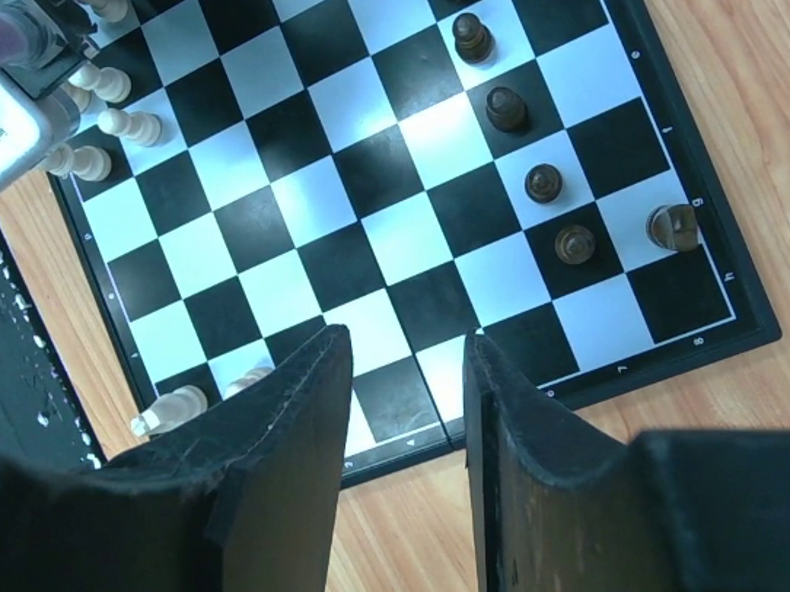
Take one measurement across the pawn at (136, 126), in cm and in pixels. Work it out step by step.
Actual size ≈ 2.7 cm
Endpoints: (98, 117), (160, 133)
Apparent size = √((160 - 98)² + (133 - 117)²) = 64 px
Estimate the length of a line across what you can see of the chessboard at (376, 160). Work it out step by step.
Actual size ≈ 28.0 cm
Endpoints: (85, 259), (668, 63)
Apparent size = √((668 - 85)² + (259 - 63)²) = 615 px
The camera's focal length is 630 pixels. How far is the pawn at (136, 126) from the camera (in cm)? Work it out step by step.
Distance from the camera = focal length × actual size / apparent size = 630 × 2.7 / 64 = 26.6 cm
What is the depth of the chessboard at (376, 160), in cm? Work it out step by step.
Distance from the camera = focal length × actual size / apparent size = 630 × 28.0 / 615 = 28.7 cm
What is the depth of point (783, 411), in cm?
25.9
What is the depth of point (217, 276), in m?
0.291
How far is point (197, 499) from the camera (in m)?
0.055
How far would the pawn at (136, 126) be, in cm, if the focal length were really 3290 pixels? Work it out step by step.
Distance from the camera = focal length × actual size / apparent size = 3290 × 2.7 / 64 = 138.8 cm
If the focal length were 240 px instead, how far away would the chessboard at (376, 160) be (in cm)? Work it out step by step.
Distance from the camera = focal length × actual size / apparent size = 240 × 28.0 / 615 = 10.9 cm
